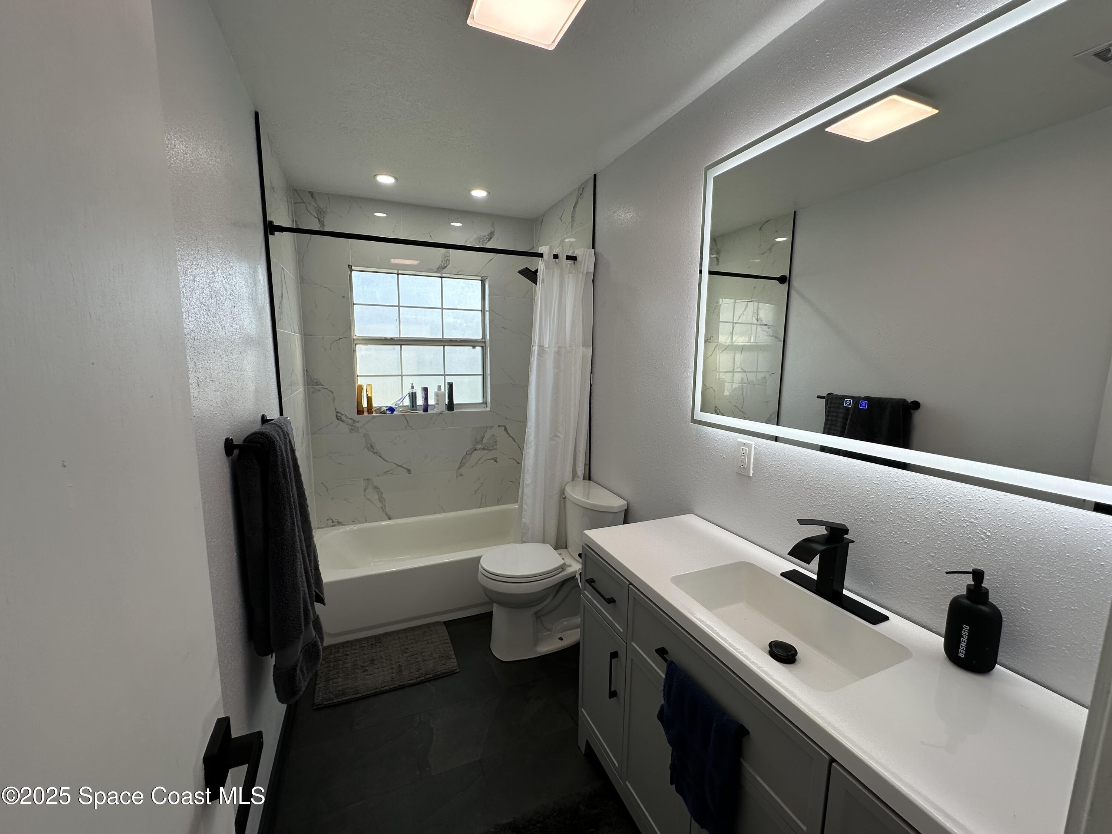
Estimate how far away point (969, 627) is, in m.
0.87
